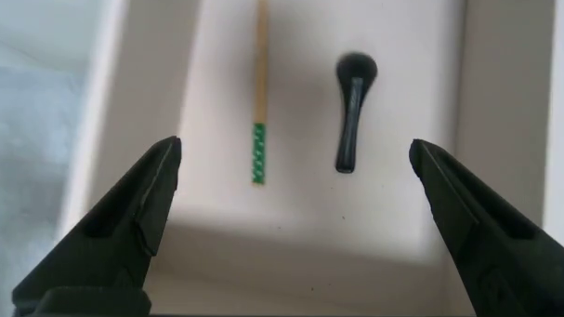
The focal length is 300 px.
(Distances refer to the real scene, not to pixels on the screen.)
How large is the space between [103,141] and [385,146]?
11.28 inches

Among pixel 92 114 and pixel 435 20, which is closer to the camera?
pixel 92 114

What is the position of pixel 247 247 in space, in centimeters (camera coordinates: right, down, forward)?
(-4.2, 10.6, 36.1)

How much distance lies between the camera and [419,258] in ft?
1.120

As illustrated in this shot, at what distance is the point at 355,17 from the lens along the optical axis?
362mm

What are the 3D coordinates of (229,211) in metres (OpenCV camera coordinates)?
(-0.063, 0.064, 0.365)

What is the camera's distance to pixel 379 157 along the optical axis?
35.1cm

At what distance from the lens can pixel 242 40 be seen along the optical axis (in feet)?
1.231

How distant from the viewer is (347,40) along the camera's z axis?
36.2 centimetres

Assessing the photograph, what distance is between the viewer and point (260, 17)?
37.4 centimetres

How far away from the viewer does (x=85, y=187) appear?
239 millimetres

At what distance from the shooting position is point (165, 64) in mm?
326

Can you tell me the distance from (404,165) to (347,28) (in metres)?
0.176

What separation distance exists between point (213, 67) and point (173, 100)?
0.067 meters

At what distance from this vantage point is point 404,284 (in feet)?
1.121

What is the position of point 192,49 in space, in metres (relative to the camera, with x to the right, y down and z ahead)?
(-0.114, -0.138, 0.379)

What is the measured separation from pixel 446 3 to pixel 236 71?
257 mm

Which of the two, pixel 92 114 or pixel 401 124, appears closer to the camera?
pixel 92 114

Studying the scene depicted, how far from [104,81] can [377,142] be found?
11.11 inches

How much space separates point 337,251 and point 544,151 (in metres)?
0.217

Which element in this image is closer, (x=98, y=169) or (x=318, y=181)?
(x=98, y=169)
